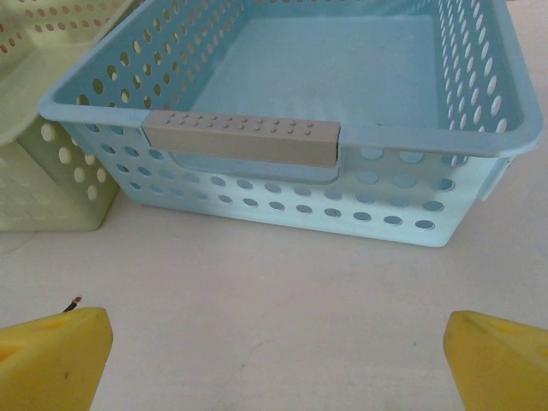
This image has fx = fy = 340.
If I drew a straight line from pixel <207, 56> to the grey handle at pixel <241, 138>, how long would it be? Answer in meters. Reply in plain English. They're about 0.207 m apart.
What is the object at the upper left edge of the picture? It is a green plastic basket with holes in its sides.
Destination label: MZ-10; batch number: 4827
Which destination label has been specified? MZ-10
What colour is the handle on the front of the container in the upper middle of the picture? The handle is grey.
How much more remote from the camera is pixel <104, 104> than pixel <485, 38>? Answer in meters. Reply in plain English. Something like 0.029 m.
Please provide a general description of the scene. A light blue plastic basket with perforated sides and a grey handle stands on a pale surface, with a green basket partly visible to its left. Two yellow gripper fingers appear at the lower corners of the view. The visible part of the blue basket's interior appears empty.
